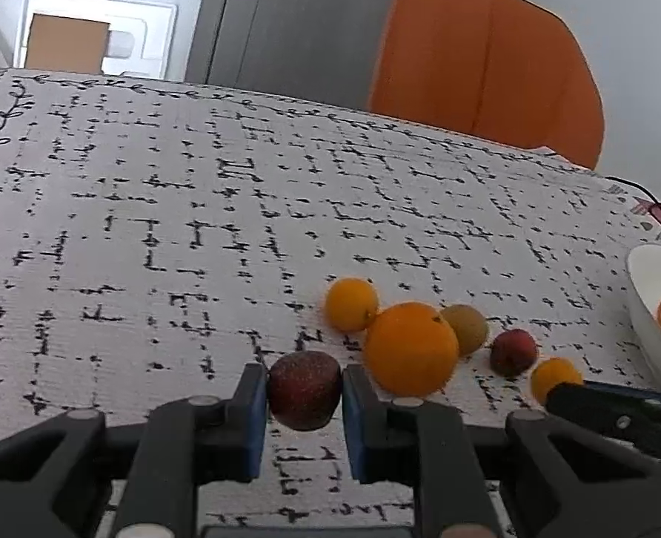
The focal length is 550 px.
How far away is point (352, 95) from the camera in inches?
70.93

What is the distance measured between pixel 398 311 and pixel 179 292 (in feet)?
0.32

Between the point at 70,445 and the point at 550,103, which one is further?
the point at 550,103

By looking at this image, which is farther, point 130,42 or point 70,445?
point 130,42

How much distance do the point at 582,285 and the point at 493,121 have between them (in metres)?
0.55

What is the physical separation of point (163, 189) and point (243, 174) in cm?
6.2

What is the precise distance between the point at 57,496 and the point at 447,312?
227 mm

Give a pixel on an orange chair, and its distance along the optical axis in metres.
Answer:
(487, 86), 0.839 metres

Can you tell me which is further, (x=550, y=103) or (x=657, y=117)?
(x=657, y=117)

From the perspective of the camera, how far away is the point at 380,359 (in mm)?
230

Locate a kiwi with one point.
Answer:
(465, 329)

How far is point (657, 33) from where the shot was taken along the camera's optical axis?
3.365ft

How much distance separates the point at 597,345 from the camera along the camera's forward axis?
1.048ft

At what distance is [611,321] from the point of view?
351mm

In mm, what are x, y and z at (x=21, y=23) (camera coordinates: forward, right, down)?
(1315, -904, -714)

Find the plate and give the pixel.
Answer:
(647, 301)

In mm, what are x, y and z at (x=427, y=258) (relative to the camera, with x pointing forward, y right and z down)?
(332, 59, -6)

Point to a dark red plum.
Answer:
[304,388]

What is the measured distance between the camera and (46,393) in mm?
179

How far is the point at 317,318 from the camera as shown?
0.849 ft

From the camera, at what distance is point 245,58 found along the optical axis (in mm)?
1625
